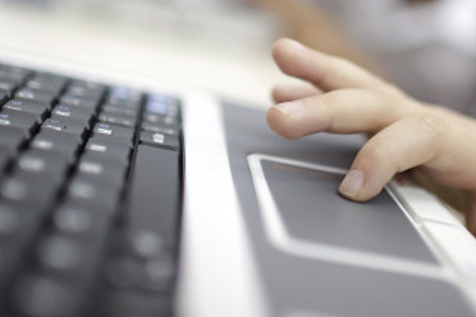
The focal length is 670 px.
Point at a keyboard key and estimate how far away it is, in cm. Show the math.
Pixel: (154, 196)
Endpoints: (153, 237), (156, 148)
Apparent span = √((156 - 153)² + (237 - 148)²) = 89 px
Actual span ≈ 3.3 cm
Distance = focal length × actual span / apparent span = 670 × 3.3 / 89 = 24.8 cm
